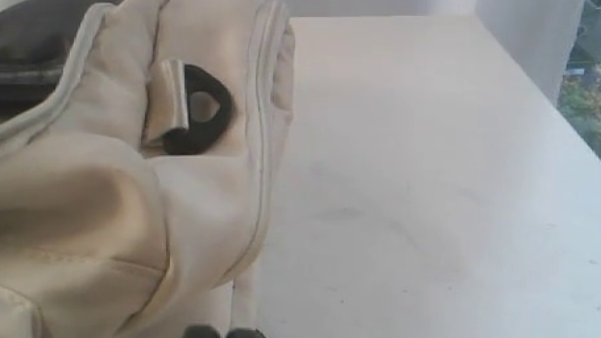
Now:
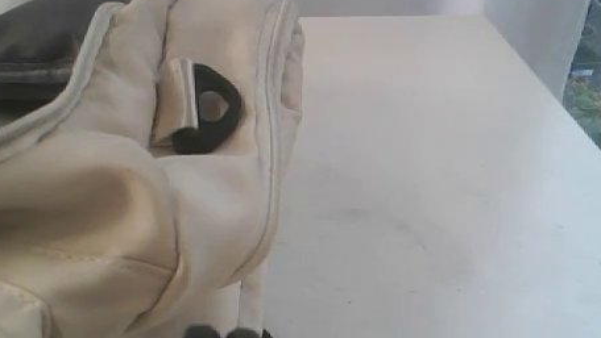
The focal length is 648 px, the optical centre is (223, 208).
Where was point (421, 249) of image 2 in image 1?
[413, 248]
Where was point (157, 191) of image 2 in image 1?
[147, 192]
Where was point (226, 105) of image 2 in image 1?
[216, 106]
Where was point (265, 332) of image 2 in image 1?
[258, 332]
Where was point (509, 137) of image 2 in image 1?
[500, 136]
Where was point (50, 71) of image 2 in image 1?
[41, 73]
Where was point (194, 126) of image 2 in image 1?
[185, 127]
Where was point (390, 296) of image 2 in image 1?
[383, 295]
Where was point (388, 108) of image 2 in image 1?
[379, 108]
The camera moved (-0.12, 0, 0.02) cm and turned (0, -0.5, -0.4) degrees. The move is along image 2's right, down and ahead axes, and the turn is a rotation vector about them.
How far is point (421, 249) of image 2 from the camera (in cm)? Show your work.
In image 1: (413, 248)
Lens distortion: small
Corrected for the turn = (413, 248) rotated by (0, 0.5, 0.4) degrees = (419, 249)
Shift in x = 419 - 421 = -2 px, too small to triangulate
Estimated depth ~ 38.5 cm
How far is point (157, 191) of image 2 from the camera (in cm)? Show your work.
In image 1: (147, 192)
Lens distortion: small
Corrected for the turn = (147, 192) rotated by (0, 0.5, 0.4) degrees = (153, 192)
Shift in x = 153 - 157 = -4 px, too small to triangulate
Estimated depth ~ 18.7 cm
